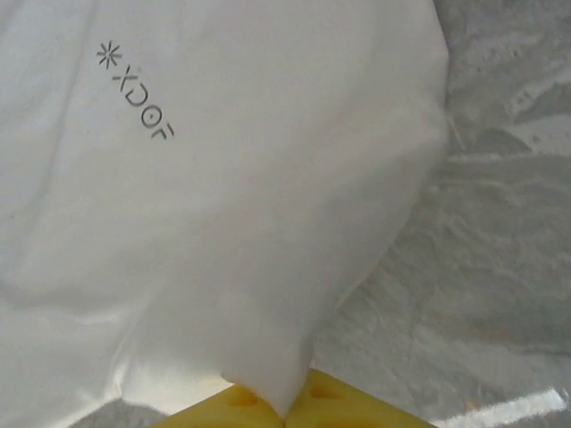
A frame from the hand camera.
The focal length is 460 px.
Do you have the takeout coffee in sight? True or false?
False
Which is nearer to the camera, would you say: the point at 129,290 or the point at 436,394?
The point at 436,394
